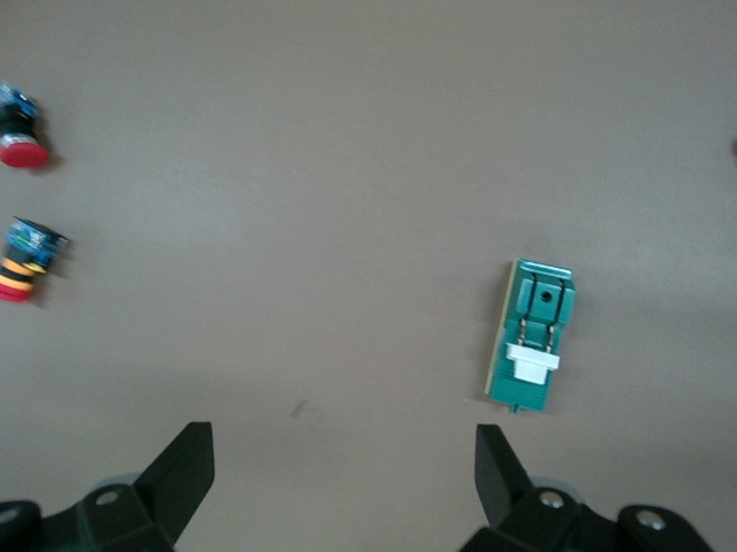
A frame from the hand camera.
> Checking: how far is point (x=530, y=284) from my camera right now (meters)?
0.341 meters
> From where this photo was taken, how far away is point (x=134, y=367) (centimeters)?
41.9 centimeters
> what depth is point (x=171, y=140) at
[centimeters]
43.1 centimeters
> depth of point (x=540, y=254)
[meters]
0.389 meters
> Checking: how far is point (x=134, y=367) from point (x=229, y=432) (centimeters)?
11.2 centimeters
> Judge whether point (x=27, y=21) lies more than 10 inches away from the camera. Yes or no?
Yes
